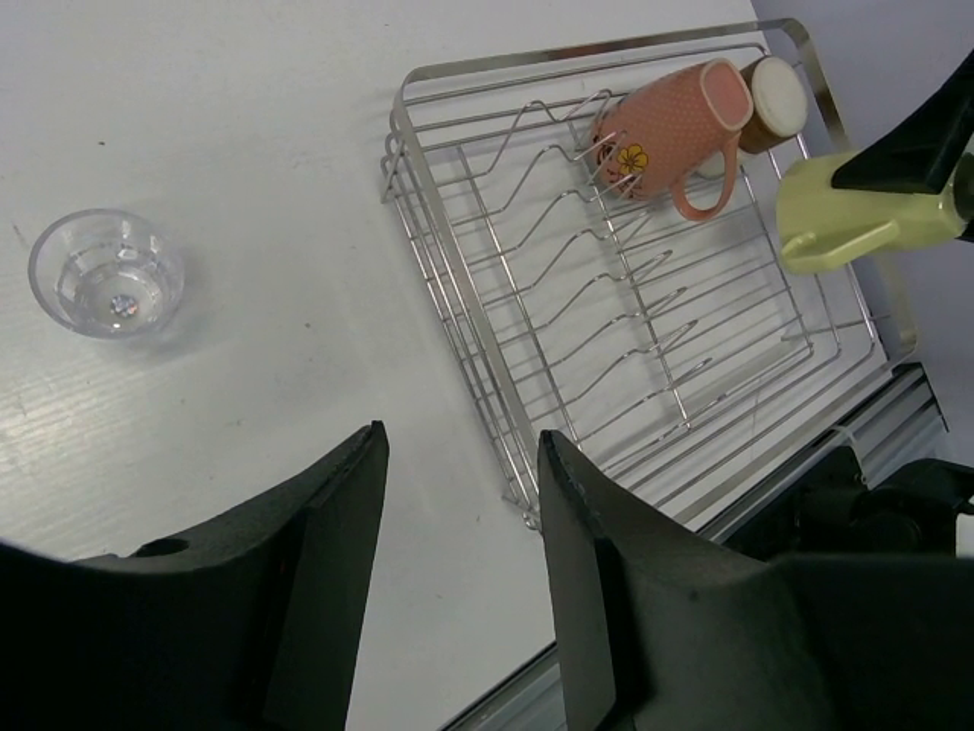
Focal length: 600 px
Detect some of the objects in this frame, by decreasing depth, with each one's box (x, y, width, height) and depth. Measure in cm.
1. metal dish rack: [382, 20, 510, 508], 54.0 cm
2. brown cup: [697, 56, 111, 122], 47.2 cm
3. pink mug: [592, 58, 161, 163], 44.1 cm
4. clear glass bowl: [29, 209, 155, 131], 34.1 cm

